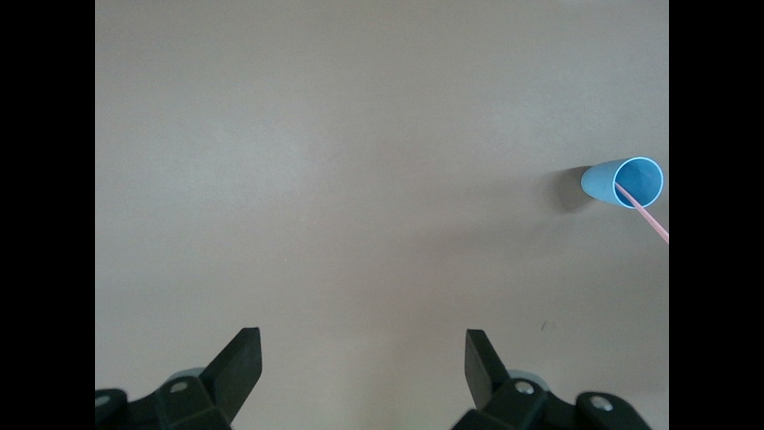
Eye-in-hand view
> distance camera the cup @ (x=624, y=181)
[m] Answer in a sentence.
The camera sees the cup @ (x=624, y=181) at a depth of 0.576 meters.
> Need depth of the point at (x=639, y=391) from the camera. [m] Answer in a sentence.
The scene depth at the point at (x=639, y=391) is 0.683 meters.
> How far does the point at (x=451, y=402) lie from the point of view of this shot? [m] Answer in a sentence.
The point at (x=451, y=402) has a depth from the camera of 0.673 meters.
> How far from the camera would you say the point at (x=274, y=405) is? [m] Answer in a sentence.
The picture puts the point at (x=274, y=405) at a depth of 0.662 meters.
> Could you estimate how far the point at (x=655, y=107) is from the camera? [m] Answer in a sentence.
The camera is separated from the point at (x=655, y=107) by 0.604 meters.
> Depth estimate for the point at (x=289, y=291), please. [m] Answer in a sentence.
Measured from the camera, the point at (x=289, y=291) is 0.631 meters away.
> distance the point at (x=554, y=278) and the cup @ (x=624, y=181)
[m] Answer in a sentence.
The distance separating the point at (x=554, y=278) and the cup @ (x=624, y=181) is roughly 0.204 meters.
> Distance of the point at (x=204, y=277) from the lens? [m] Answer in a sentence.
From the lens, the point at (x=204, y=277) is about 0.622 meters away.
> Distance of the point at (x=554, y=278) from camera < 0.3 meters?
No
